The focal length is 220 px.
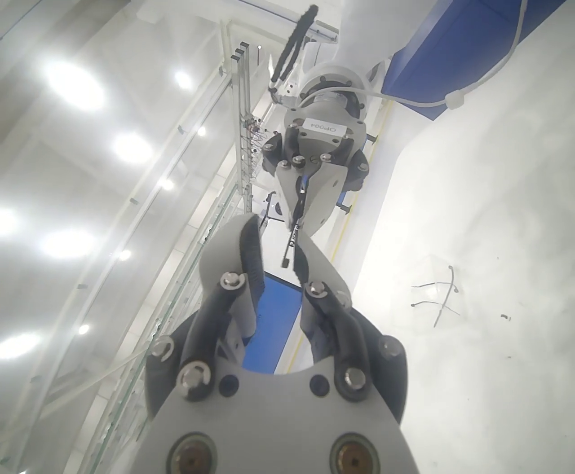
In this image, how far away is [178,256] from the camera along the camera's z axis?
579.7cm

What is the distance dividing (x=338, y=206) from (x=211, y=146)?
4018 millimetres

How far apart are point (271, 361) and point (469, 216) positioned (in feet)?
10.39

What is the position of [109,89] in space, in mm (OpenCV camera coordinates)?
(-2961, -2555, 3500)

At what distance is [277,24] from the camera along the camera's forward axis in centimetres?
370.5

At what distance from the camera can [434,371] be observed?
0.28 metres

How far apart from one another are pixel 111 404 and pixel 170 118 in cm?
665.5

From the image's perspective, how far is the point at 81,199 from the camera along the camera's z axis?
360.4 cm

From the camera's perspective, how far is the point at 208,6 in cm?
375.1

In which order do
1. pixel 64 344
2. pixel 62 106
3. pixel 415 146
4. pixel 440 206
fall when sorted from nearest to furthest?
pixel 440 206 < pixel 415 146 < pixel 62 106 < pixel 64 344

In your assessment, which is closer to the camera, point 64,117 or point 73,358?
point 64,117

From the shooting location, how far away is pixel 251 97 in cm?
542.5

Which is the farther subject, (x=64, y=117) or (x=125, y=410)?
(x=125, y=410)

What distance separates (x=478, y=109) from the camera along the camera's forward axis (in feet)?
1.34

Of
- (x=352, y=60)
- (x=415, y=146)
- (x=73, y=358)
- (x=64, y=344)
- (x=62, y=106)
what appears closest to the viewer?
(x=352, y=60)

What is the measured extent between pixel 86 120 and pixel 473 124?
4.97m

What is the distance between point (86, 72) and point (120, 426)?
24.143 ft

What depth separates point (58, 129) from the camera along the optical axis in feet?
10.16

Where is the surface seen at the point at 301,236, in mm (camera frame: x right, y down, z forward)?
(12, 0, 122)

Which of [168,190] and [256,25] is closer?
[256,25]

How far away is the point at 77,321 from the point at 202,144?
15.225ft

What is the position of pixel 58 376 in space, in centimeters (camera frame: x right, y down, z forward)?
(-443.2, 280.5, 387.6)

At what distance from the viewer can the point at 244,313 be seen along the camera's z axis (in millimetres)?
84
